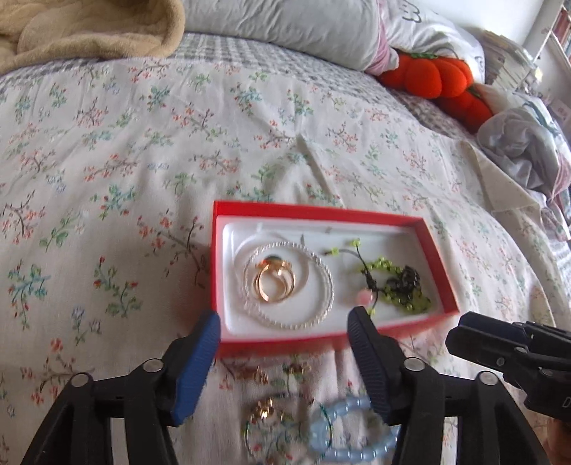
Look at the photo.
Q: How much greater is the camera distance to pixel (133, 96) than to pixel (77, 215)? A rough figure will do. Tell me briefly.
A: Looks like 117 millimeters.
Q: what is distance of pixel (96, 93) to the camera
A rough figure will do. Tell me briefly.
A: Close to 273 millimeters.
Q: How far is pixel (170, 315) from where the picture was taken? A rough figure will do. Tell me briefly.
A: 164 millimeters or so.
Q: Say whether pixel (106, 83) sits closer to the lens than pixel (144, 367) does. Yes or no?
A: no
Q: distance camera pixel (192, 148)
A rough figure will do. Tell me briefly.
A: About 288 millimeters.
Q: Can you measure pixel (96, 93) to pixel (133, 96)? A rough figure will do. Tell me briefly.
A: Straight line: 65 millimeters.
Q: Checking: how far is pixel (106, 83) from pixel (77, 215)? A rough figure will do. Tell me briefly.
A: 242 millimeters
